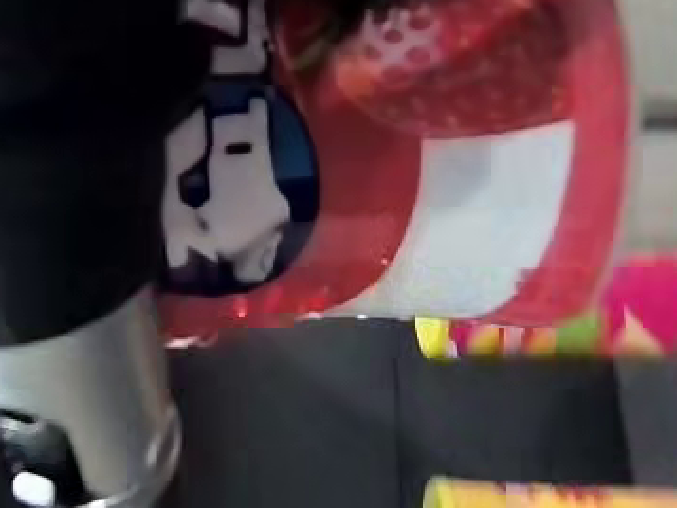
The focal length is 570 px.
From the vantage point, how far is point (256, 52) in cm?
8.1

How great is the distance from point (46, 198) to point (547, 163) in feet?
0.230

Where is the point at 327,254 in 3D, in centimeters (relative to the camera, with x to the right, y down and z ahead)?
(-0.2, 0.0, 8.9)

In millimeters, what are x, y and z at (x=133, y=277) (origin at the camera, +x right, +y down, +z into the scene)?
(-26, 3, 69)

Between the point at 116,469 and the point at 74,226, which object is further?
the point at 116,469

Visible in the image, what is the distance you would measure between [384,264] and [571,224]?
0.030 meters

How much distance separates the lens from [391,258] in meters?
0.092

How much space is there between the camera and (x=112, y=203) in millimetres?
60

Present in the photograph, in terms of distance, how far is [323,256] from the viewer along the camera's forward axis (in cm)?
8.9

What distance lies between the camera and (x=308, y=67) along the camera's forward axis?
0.274 feet

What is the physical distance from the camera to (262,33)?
0.082m

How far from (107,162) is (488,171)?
57 millimetres

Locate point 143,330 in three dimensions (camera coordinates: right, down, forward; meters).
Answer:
(-0.026, 0.010, 0.075)

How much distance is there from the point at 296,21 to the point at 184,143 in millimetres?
26

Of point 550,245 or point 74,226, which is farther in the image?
point 550,245

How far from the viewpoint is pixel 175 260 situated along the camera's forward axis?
0.269ft

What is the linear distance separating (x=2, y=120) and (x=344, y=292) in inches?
2.29

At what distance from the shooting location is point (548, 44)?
0.086m

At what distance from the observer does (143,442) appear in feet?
0.277
